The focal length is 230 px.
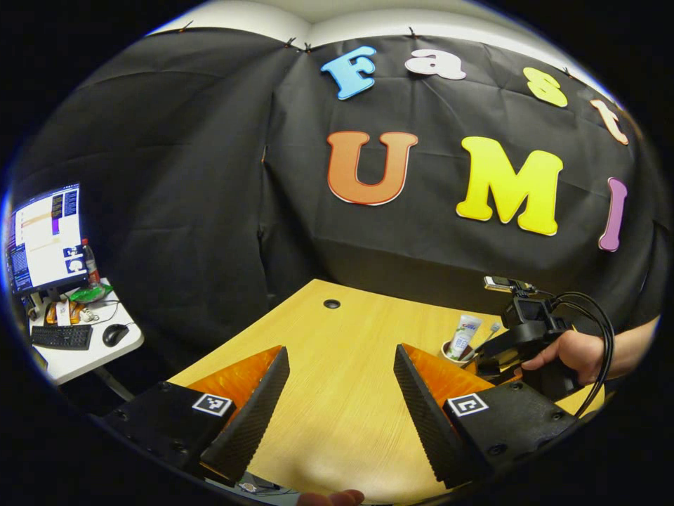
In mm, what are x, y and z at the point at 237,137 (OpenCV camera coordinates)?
(-376, -490, 678)

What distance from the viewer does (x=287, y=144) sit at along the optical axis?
74.2 centimetres

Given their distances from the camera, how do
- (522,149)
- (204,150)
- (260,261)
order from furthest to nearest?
(260,261)
(204,150)
(522,149)

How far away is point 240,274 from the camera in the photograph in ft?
2.765

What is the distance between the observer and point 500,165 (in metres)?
0.497

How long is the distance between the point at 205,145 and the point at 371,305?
850 mm

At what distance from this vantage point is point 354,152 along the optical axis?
0.686 m

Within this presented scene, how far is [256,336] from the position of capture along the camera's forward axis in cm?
48.5

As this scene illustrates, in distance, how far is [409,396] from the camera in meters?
0.096

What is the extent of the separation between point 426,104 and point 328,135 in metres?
0.376

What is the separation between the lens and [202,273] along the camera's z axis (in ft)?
2.405

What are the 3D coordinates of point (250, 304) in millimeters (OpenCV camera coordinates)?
(-380, 252, 903)

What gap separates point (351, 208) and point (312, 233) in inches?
6.98

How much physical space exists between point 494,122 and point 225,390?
86.4 centimetres

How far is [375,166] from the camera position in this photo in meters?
0.672

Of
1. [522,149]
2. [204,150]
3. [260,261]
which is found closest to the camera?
[522,149]

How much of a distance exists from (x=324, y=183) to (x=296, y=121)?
12.42 inches

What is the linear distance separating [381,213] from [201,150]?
2.243 feet

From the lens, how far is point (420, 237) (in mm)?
661

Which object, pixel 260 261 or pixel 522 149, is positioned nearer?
pixel 522 149

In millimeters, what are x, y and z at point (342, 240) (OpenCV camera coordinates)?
(20, -48, 761)

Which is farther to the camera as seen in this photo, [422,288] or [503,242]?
[422,288]

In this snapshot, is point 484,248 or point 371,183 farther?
point 371,183
